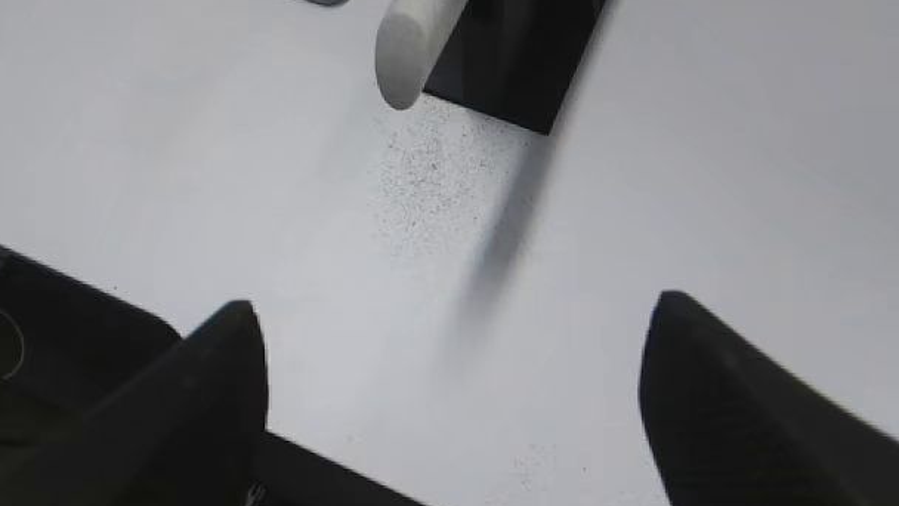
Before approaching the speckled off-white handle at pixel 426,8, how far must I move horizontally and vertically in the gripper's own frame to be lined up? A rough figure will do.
Left: 1 cm; up: 4 cm.
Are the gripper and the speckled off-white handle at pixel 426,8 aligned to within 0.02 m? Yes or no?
No.
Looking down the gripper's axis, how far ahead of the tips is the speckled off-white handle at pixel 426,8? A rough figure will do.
13 cm.
